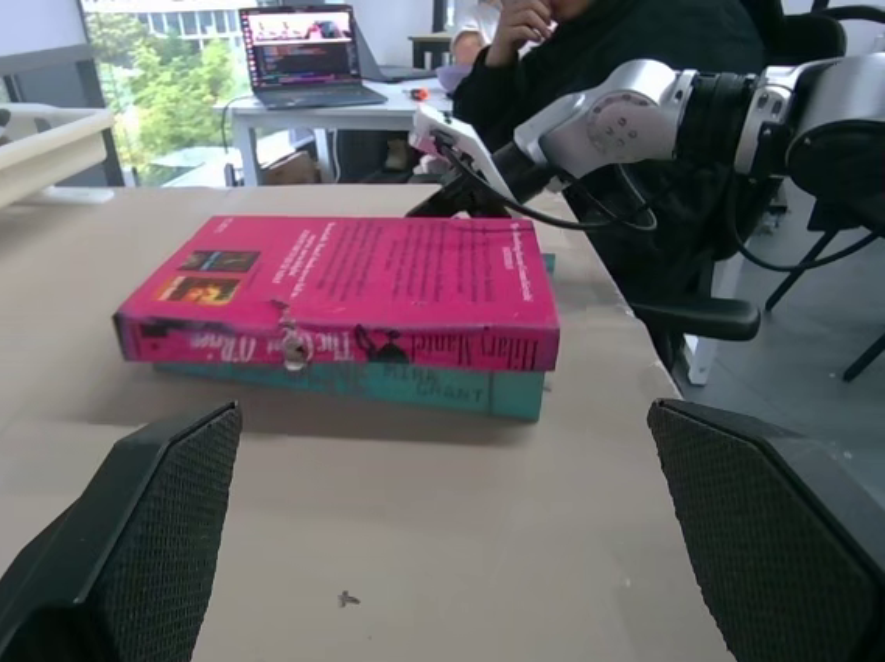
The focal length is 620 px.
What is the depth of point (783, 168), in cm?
36.5
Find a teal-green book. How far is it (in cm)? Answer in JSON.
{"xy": [403, 387], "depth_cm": 33.3}
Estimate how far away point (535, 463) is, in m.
0.292
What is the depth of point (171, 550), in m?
0.072
